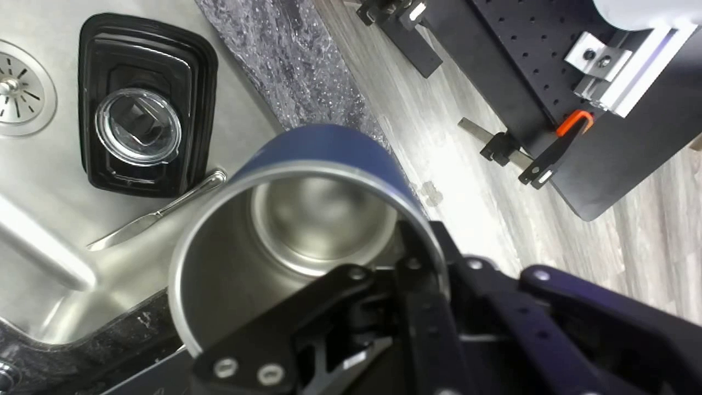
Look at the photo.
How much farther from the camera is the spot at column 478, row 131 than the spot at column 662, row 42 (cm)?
23.4cm.
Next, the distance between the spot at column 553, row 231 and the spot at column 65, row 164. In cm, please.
181.4cm.
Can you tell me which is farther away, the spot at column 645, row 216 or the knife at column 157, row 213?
The spot at column 645, row 216.
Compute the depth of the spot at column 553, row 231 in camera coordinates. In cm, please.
179.8cm.
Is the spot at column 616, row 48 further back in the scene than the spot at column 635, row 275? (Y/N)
N.
